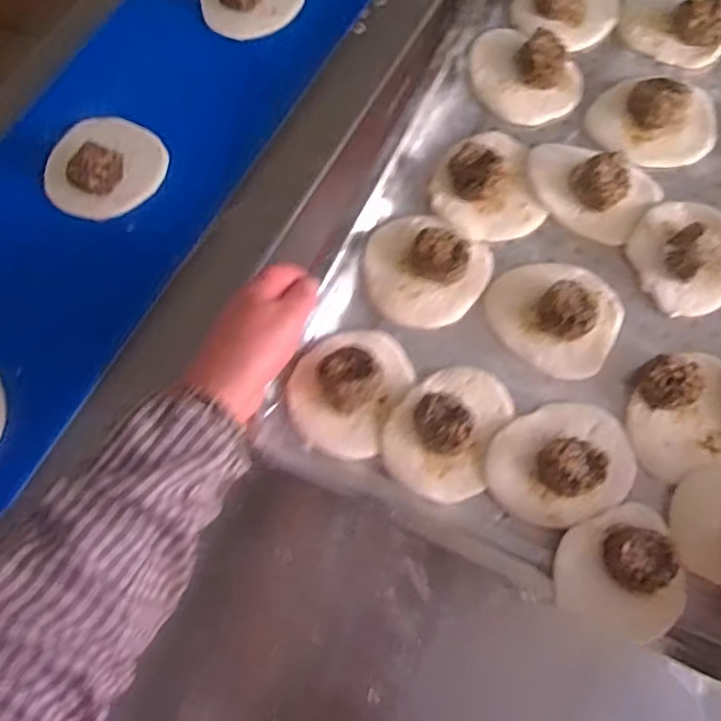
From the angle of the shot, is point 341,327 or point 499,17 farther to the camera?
point 499,17

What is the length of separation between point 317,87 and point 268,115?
5.2cm

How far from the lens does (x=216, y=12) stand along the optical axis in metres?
0.590

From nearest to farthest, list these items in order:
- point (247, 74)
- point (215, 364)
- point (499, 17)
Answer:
point (215, 364), point (499, 17), point (247, 74)

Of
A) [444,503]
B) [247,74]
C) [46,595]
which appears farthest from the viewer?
[247,74]

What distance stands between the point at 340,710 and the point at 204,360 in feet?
0.882

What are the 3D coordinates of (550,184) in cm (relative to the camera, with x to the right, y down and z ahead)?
(15.0, -13.8, 48.0)

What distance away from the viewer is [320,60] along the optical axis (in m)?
0.576

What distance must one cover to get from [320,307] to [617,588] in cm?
27.3

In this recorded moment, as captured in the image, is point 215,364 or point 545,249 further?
point 545,249

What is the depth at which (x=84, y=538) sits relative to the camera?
1.017 feet

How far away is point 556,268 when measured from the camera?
1.541ft

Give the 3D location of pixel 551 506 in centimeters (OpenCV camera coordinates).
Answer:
(13.0, 9.9, 42.2)

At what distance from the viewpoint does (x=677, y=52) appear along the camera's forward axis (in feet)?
1.649

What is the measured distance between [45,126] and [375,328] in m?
0.351

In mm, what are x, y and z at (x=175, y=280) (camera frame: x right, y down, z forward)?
(-145, -64, 518)

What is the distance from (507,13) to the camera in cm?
53.0

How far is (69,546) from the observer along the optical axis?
12.09 inches

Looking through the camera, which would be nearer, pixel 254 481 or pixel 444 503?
pixel 444 503

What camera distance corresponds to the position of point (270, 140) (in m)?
0.565

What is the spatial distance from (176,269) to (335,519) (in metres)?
0.234

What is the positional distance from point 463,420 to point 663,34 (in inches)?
14.87

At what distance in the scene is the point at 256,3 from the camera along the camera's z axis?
0.573 m
